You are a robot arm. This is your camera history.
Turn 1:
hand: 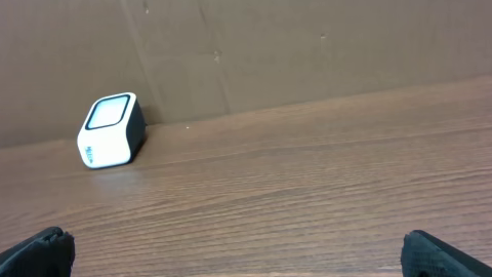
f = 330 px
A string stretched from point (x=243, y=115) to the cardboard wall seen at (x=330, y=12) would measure 24 cm.
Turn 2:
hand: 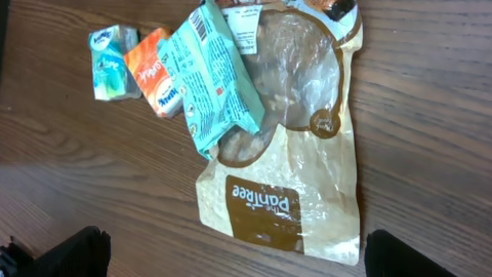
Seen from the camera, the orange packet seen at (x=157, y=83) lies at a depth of 31 cm.
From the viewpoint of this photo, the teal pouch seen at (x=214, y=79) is 26 cm away.
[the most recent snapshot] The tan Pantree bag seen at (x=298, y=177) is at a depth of 25 cm.
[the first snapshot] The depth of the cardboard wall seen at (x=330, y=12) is 54 cm.
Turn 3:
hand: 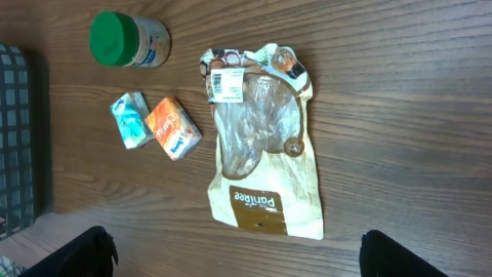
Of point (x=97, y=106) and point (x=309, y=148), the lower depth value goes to point (x=309, y=148).
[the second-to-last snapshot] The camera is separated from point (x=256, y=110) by 25 cm.
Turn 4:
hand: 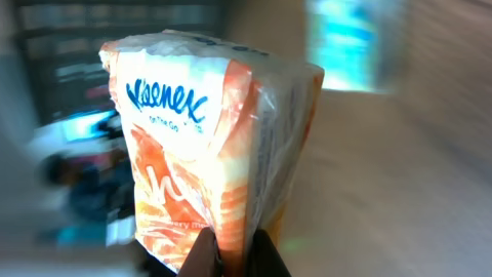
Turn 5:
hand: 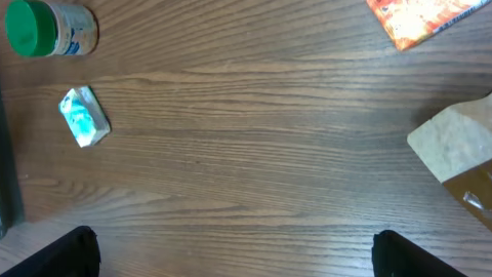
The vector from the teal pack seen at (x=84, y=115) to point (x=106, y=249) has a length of 23 cm.
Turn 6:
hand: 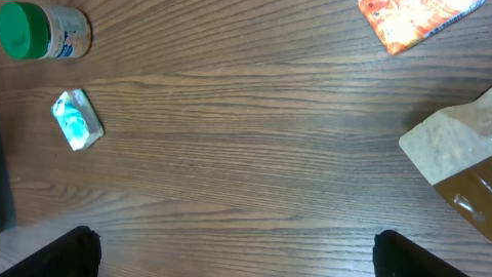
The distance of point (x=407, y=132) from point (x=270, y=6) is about 17 cm.
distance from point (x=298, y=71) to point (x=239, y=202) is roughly 17 cm
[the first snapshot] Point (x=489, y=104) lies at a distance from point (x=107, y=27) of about 64 cm.
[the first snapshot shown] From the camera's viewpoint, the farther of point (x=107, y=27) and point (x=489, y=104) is point (x=107, y=27).
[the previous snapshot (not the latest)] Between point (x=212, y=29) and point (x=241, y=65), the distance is 5 cm.
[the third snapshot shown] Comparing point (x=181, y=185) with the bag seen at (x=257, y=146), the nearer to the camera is the bag seen at (x=257, y=146).
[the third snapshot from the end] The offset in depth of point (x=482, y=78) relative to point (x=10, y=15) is -16 cm.
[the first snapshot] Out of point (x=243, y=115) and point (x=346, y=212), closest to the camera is point (x=346, y=212).
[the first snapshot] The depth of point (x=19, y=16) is 64 cm.
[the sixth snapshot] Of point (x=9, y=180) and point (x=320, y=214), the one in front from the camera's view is point (x=320, y=214).
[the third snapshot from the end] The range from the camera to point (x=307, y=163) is 34 cm.
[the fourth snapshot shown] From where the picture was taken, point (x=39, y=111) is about 44 cm away.
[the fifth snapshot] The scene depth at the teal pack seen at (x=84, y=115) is 45 cm.
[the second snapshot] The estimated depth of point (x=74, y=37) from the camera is 41 cm.
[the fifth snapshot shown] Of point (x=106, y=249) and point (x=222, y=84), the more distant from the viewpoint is point (x=106, y=249).
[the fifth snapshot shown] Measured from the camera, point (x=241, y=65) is 35 cm away.
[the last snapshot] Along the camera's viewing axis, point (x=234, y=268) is 42 cm out.
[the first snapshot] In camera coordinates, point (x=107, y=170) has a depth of 56 cm.
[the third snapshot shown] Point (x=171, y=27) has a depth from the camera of 46 cm.
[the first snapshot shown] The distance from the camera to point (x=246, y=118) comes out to 62 cm.
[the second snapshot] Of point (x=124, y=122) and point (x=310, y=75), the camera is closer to point (x=310, y=75).
